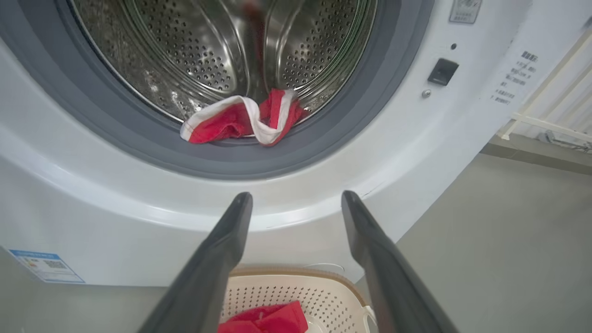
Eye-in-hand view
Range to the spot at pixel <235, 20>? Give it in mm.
Roughly 462 mm from the viewpoint.
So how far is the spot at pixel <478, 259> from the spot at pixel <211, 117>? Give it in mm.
About 875 mm apart.
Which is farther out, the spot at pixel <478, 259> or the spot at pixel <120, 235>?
The spot at pixel <478, 259>, by depth.
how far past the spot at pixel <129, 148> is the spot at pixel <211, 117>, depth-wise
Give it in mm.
56 mm behind.
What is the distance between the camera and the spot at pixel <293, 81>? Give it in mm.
I'd say 531 mm.
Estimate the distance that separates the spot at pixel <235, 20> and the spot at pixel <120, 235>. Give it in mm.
I get 456 mm.
